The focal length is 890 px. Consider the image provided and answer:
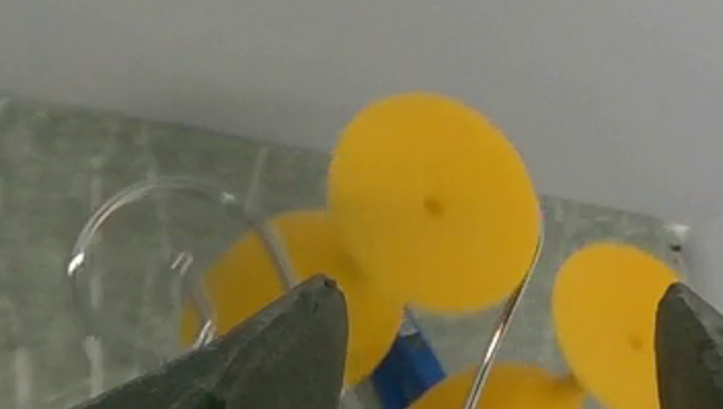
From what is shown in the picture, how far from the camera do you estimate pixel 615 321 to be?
303mm

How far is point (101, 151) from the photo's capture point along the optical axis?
2.065 feet

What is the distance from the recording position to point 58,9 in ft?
1.818

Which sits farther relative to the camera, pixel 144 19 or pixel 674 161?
pixel 674 161

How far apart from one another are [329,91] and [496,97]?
0.424ft

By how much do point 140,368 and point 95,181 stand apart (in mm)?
127

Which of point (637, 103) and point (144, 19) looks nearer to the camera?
point (144, 19)

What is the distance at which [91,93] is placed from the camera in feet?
2.065

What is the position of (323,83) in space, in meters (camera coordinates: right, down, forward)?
(-0.024, -0.087, 0.648)

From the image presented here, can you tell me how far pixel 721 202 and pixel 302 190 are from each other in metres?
0.490

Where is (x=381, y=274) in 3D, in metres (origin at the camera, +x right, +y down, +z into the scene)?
(0.007, 0.021, 0.268)

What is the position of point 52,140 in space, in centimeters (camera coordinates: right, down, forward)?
(-19.3, -4.1, 61.4)

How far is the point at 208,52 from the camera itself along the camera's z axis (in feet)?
1.982

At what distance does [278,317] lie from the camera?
0.419 ft

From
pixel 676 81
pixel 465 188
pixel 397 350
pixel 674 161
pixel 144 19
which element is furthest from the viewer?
pixel 674 161

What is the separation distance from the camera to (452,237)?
0.280 meters

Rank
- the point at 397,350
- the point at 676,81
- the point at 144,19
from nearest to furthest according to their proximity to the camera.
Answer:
the point at 144,19 < the point at 397,350 < the point at 676,81

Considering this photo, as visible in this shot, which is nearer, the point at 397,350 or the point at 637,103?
the point at 397,350

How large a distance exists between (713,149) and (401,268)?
63.0 cm

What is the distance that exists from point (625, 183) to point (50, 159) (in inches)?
20.39

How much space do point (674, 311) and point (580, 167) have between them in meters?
0.708

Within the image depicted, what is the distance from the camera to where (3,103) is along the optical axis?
0.609 m

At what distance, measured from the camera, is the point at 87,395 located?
55.3cm
